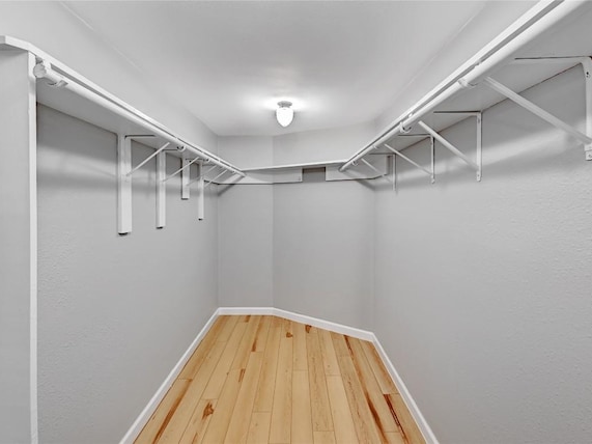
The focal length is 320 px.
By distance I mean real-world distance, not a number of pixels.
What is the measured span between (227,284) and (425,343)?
247 centimetres

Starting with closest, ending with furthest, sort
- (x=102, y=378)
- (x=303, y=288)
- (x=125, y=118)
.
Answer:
(x=125, y=118) < (x=102, y=378) < (x=303, y=288)

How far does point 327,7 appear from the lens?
1.26 m

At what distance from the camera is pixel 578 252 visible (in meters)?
0.89

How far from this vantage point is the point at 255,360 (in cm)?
267

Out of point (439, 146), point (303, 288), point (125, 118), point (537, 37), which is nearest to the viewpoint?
point (537, 37)

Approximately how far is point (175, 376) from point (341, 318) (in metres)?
1.63

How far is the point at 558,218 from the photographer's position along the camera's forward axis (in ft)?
3.13

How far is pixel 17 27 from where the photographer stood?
101 cm

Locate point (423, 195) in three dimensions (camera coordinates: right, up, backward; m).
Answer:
(0.77, 0.16, -1.94)

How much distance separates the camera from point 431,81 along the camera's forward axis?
1.71m

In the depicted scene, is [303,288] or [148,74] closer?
[148,74]

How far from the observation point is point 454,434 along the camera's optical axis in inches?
58.3

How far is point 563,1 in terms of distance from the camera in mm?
561

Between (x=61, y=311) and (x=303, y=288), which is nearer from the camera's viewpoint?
(x=61, y=311)

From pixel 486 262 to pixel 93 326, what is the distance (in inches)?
67.0

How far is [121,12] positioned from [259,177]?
8.04 ft

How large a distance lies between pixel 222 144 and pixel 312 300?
6.62 feet

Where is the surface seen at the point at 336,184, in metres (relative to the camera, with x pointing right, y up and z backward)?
(0.41, 0.38, -3.24)

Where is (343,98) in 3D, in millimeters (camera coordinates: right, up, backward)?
(347, 904, -2325)

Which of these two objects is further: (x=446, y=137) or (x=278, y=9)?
(x=446, y=137)

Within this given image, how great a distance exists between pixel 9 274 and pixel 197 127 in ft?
7.78

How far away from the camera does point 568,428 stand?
90 centimetres
